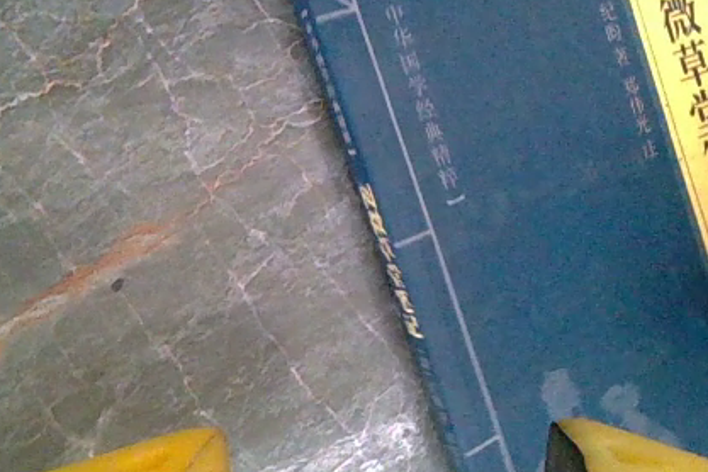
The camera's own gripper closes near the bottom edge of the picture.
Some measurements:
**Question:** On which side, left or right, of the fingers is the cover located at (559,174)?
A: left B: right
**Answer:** B

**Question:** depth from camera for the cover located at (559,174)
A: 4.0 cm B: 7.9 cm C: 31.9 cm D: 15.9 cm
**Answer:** D

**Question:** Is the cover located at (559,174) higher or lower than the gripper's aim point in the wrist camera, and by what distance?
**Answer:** Up by 1.0 cm.

